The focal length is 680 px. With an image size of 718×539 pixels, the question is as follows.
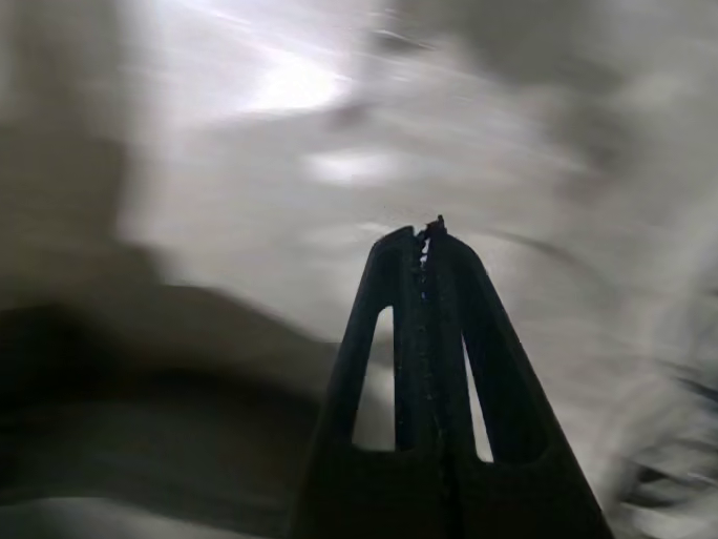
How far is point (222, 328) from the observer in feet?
1.943

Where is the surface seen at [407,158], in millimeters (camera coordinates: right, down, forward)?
(37, -86, 524)

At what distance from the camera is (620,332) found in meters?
0.601

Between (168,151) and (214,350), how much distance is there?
184 millimetres

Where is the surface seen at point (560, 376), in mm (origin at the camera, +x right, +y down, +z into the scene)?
(185, 99, 620)

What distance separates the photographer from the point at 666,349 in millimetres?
611

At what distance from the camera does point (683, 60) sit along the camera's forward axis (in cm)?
49.1

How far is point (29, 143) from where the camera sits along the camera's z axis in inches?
20.09

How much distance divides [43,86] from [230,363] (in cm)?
27.1

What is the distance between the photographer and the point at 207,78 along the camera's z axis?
1.612 feet

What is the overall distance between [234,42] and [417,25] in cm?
13.0

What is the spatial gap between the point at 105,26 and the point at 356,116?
188 mm

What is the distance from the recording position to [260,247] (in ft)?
1.832

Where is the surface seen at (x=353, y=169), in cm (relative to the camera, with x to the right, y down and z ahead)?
(-0.6, -7.7, 52.8)

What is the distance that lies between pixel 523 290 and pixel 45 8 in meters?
0.425

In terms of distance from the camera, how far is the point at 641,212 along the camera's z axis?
1.802 feet

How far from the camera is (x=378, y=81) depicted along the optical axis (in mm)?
496

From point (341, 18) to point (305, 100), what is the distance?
63 millimetres
